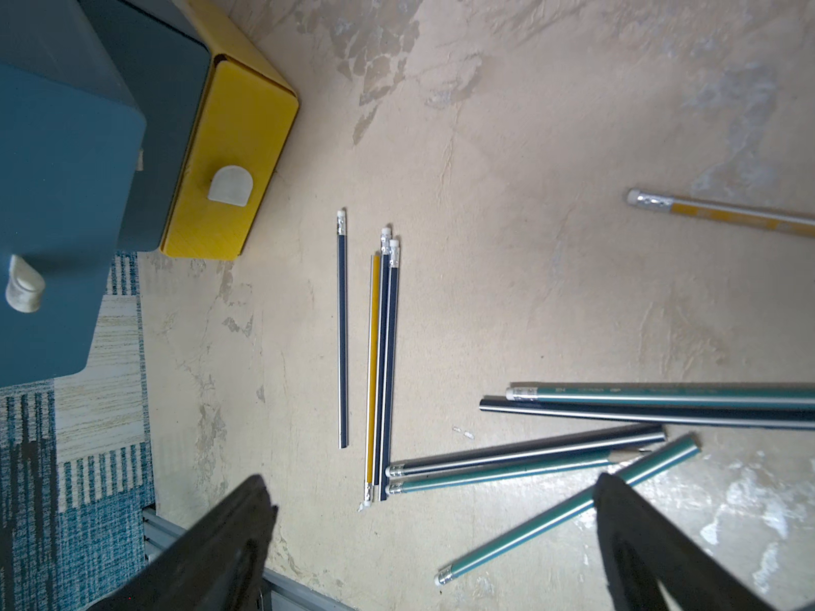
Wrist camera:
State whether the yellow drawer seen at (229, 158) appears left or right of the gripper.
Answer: Left, that's it.
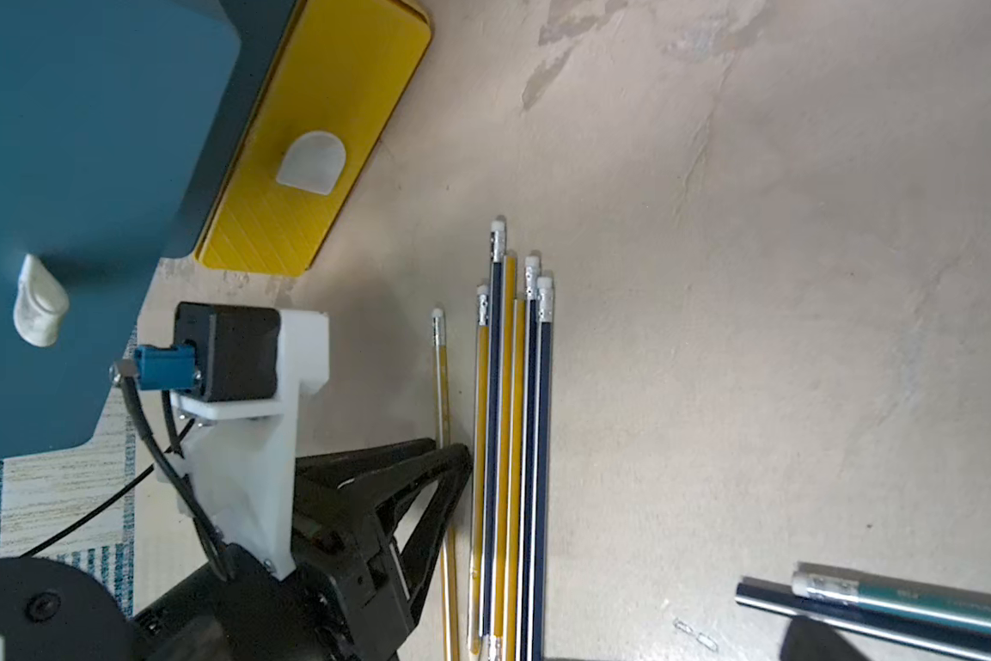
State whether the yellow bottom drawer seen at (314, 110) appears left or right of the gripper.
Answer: Left, that's it.
